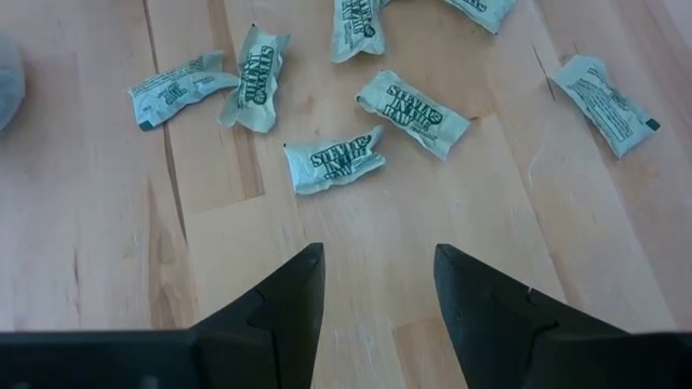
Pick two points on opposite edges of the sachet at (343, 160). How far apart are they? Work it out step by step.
True size ≈ 4.4 cm
Edges: (290, 170), (378, 154)
Size in pixels = √((378 − 290)² + (170 − 154)²) = 89 px
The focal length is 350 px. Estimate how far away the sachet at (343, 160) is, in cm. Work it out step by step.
Depth = focal length × true size ÷ size in pixels = 350 × 4.4 ÷ 89 = 17.3 cm
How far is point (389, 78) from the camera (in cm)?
18.5
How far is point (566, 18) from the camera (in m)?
0.201
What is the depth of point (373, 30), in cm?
19.1
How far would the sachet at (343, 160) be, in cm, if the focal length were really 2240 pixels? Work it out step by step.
Depth = focal length × true size ÷ size in pixels = 2240 × 4.4 ÷ 89 = 110.7 cm
